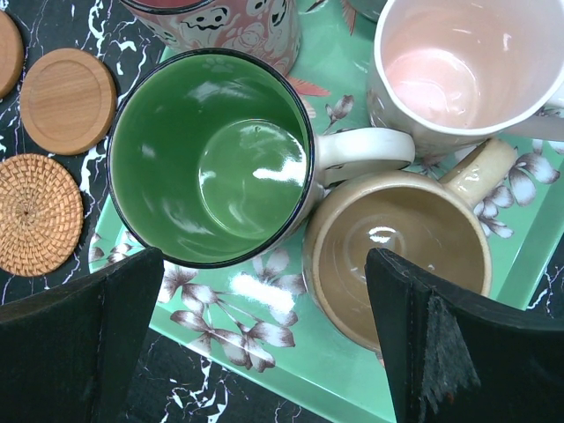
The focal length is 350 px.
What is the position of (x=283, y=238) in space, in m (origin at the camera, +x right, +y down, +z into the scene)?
(0.000, 0.011, 0.164)

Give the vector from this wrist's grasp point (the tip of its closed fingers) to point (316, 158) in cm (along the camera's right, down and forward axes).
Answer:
(2.4, -4.2, 0.8)

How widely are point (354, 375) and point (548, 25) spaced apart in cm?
24.2

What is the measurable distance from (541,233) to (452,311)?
20.6 cm

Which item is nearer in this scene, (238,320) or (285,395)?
(285,395)

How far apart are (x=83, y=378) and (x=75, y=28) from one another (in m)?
0.319

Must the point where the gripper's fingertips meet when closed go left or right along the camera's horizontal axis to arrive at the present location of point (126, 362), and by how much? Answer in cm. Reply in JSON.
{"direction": "left", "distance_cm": 4.2}

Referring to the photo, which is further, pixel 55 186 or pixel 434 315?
pixel 55 186

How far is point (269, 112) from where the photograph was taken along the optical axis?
23.5 cm

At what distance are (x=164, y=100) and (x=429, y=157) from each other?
6.58 inches

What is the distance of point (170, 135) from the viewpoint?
7.93 inches

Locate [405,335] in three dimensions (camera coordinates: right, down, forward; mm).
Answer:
(37, 37, 105)

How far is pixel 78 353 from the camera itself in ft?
0.275

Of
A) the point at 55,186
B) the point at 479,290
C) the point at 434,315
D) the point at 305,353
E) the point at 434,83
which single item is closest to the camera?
the point at 434,315

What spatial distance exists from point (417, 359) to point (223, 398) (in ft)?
0.749

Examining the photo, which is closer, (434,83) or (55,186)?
(434,83)

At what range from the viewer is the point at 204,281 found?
275 millimetres

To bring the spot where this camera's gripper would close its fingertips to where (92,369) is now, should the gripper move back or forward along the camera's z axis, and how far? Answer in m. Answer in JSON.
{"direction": "back", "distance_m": 0.059}

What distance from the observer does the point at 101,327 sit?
95 mm

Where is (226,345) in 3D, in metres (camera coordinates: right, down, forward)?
(-0.044, 0.102, 0.270)

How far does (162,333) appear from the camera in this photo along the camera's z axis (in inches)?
10.41

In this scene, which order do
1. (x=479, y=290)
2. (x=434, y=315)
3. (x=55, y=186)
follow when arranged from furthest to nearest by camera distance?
(x=55, y=186)
(x=479, y=290)
(x=434, y=315)

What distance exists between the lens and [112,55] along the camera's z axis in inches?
11.48

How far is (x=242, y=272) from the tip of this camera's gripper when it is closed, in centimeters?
12.6

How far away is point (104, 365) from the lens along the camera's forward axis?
9.7 cm

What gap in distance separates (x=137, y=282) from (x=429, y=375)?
95mm

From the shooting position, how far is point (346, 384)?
26.0 cm
